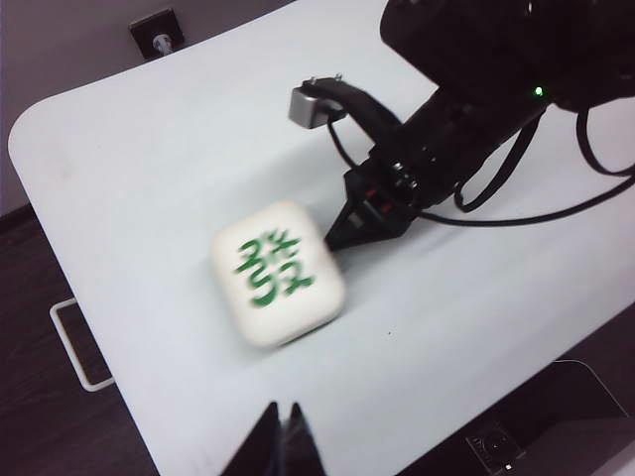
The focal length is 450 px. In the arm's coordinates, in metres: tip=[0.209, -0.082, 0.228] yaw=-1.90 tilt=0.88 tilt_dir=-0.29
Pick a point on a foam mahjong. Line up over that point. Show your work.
Foam mahjong: at (279, 271)
Going straight down, the gripper lands at: (330, 418)
Error right in the picture: about -0.038 m
Error up in the picture: about 0.101 m
Picture right, in the arm's axes = (cos(yaw), sin(yaw)) = (cos(-1.90), sin(-1.90)) = (-0.323, -0.946)
Picture up, in the arm's axes = (-sin(yaw), cos(yaw)) = (0.946, -0.323)
Move = error right * picture right + error up * picture up = -0.038 * (-0.323, -0.946) + 0.101 * (0.946, -0.323) = (0.108, 0.003) m
Goal = tip + move = (0.209, -0.082) + (0.108, 0.003) = (0.317, -0.079) m
Distance to move = sqrt(0.108^2 + 0.003^2) = 0.108 m
Lined up before moving (within 0.02 m)? 0.108 >= 0.02, so no
